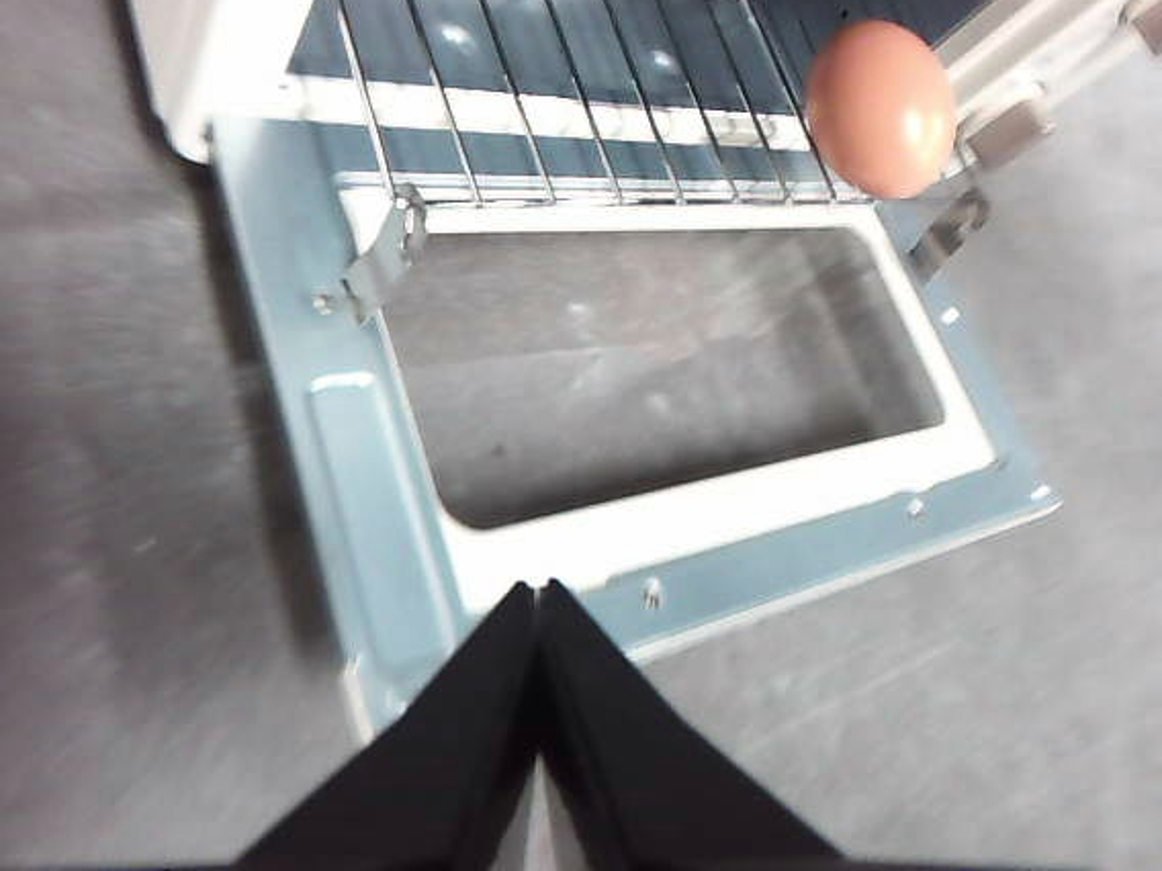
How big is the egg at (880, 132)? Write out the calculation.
True size ≈ 6.2 cm
Edge pixels: (880, 21), (880, 197)
Apparent size = 197 − 21 = 176 px
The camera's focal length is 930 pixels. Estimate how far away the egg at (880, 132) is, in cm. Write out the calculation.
Depth = focal length × true size ÷ apparent size = 930 × 6.2 ÷ 176 = 32.8 cm
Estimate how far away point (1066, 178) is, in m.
0.605
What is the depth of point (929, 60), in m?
0.333
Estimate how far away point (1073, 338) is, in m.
0.521
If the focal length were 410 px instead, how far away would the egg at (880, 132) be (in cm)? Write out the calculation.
Depth = focal length × true size ÷ apparent size = 410 × 6.2 ÷ 176 = 14.4 cm
